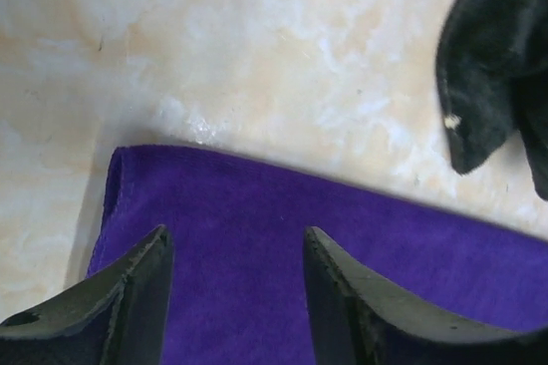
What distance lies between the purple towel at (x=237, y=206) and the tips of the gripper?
6.6 centimetres

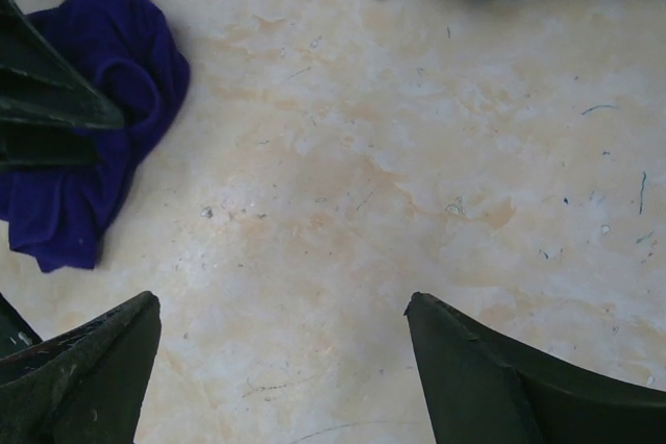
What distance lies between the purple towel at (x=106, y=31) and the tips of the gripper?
28.6 centimetres

